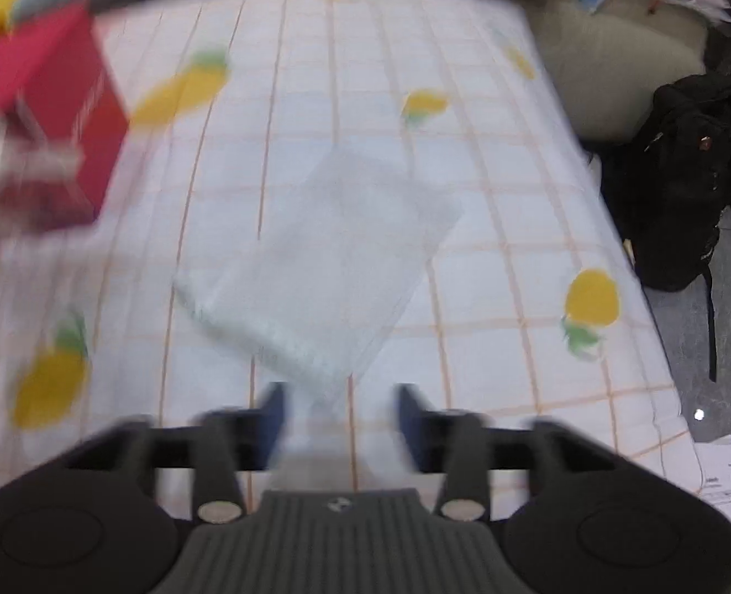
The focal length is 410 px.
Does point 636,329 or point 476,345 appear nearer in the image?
point 476,345

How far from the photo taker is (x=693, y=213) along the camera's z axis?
1.853 feet

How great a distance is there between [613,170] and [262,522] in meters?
0.855

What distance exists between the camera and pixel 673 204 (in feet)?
1.813

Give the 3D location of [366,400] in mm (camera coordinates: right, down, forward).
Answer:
(1, 52, 204)

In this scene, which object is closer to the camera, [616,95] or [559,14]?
[559,14]

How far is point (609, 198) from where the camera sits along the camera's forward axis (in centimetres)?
69.5

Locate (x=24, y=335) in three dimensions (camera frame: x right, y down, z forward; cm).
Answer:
(-21.9, 2.6, 20.0)

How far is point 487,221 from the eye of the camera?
0.825 feet

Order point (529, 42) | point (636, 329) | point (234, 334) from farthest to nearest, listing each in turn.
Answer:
point (529, 42) → point (636, 329) → point (234, 334)

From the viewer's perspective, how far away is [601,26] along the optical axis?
0.496 metres

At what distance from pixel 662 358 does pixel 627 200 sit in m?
0.520

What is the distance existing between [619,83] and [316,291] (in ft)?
2.257

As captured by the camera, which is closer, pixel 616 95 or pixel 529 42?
pixel 529 42

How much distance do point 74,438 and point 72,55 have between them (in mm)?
231

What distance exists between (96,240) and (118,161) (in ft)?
0.239

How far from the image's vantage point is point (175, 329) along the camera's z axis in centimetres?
21.1

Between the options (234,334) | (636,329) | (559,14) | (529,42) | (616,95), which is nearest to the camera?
(234,334)

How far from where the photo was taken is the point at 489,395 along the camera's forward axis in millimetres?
207

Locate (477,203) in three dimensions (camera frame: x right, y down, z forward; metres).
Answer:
(0.073, -0.060, 0.258)

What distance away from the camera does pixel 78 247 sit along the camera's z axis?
22.8 cm

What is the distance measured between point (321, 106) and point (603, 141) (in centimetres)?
65.7

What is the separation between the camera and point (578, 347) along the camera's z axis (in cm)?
22.0
